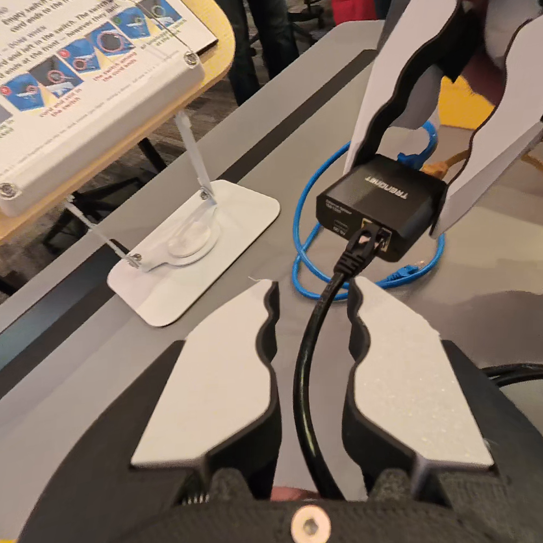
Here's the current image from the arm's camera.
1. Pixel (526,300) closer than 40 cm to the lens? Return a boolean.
True
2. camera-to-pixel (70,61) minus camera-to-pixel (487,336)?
Approx. 8.6 cm.
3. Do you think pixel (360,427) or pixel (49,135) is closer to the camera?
Pixel (360,427).
